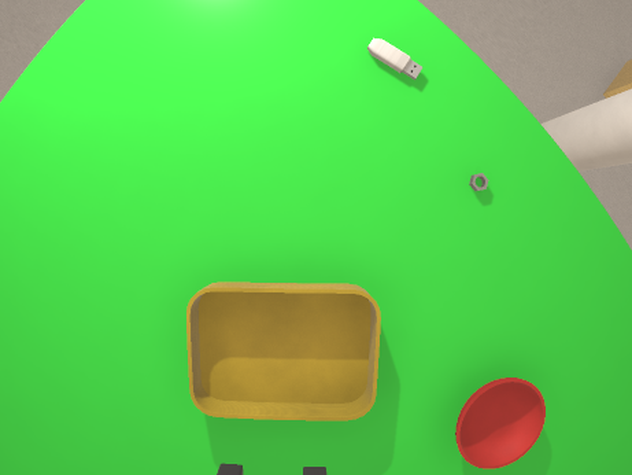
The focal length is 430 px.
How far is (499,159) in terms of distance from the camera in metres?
0.33

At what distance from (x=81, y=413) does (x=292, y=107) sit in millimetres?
317

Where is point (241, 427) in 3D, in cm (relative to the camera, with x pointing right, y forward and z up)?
(-6.0, 32.7, -15.5)

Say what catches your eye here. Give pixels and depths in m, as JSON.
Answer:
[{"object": "tray", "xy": [283, 350], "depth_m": 0.323}, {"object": "USB stick", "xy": [394, 58], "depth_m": 0.313}, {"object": "bowl", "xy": [501, 423], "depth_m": 0.331}, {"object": "nut", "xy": [473, 181], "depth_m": 0.320}]

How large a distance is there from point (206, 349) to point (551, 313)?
291mm

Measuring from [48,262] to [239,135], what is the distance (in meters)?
0.19

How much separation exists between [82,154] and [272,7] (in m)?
0.20

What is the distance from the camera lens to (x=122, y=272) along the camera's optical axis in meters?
0.32

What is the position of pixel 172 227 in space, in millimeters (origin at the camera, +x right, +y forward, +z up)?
(-110, 321, 9)

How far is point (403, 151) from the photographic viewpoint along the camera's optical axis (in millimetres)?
325

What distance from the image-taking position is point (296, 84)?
32.1 cm

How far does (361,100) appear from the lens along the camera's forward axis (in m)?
0.32

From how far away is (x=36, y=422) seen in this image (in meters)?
0.32

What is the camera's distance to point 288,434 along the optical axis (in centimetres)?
32.9

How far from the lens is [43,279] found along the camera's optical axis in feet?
1.04
